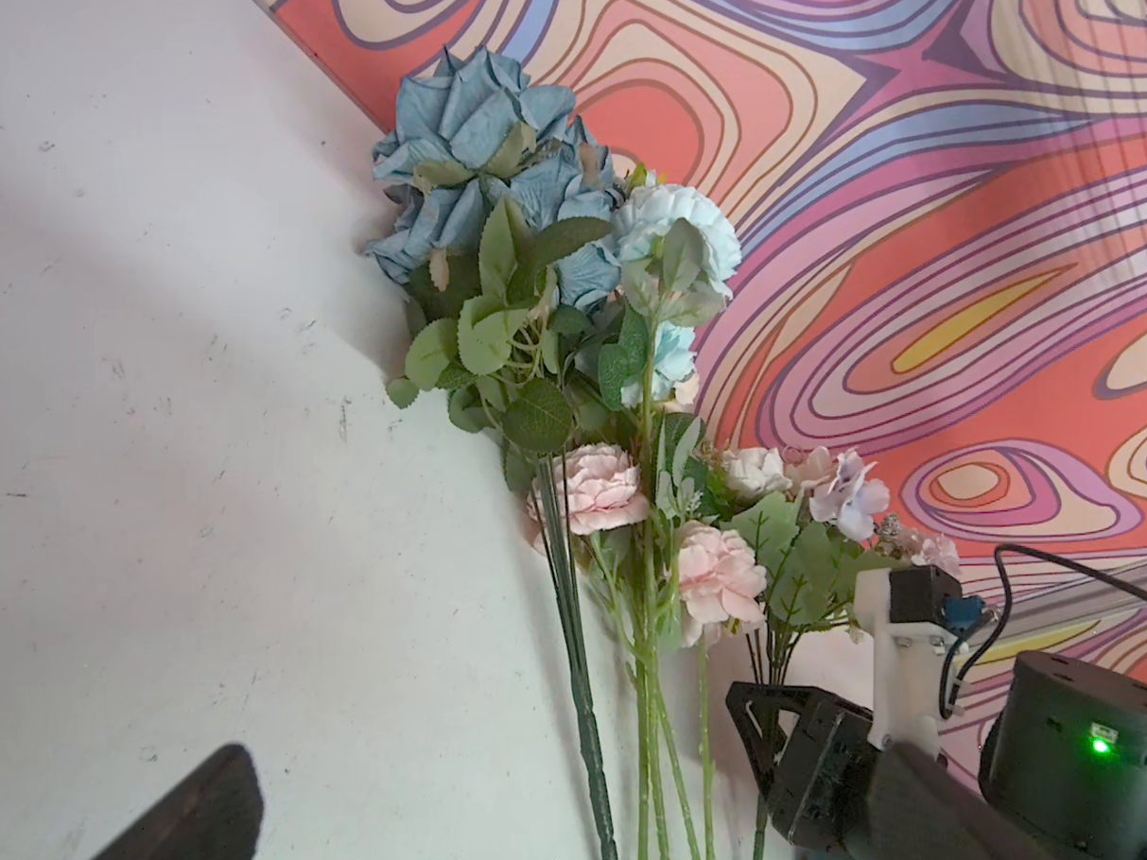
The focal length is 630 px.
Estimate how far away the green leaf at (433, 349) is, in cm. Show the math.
Physical size ≈ 3.2 cm
Opposite edges: (411, 382), (453, 322)
Size in the image = √((453 − 411)² + (382 − 322)²) = 73 px
Distance = focal length × physical size ÷ size in the image = 630 × 3.2 ÷ 73 = 27.6 cm
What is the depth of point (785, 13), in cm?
39.9
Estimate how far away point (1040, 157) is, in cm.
45.3
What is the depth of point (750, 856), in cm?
38.4
